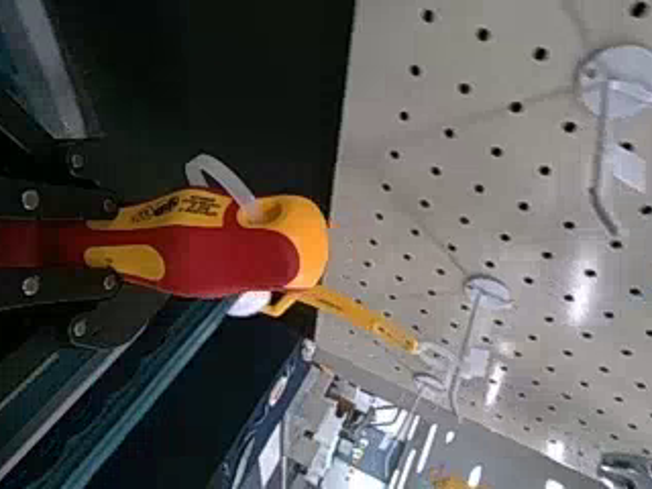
Question: How far does the spot at (357, 74) sit from the spot at (561, 249)? [centimetres] Number only.
Answer: 16.5

Question: Find which of the spot at (563, 202) and the spot at (600, 432) lies farther from the camera.
Answer: spot at (600, 432)

Question: How far away does the spot at (561, 249) sit from the point where this was shot? [centimetres] Number only.
Answer: 26.6

Question: Please determine how far apart the spot at (630, 412) and the spot at (563, 202) are. [centimetres] Number only.
Answer: 21.8

Question: Straight-line distance, the spot at (600, 432) to the spot at (355, 78)? [centimetres] Number only.
Answer: 37.3

Question: Say the depth of the spot at (630, 412). [centimetres] Number only.
Answer: 33.8

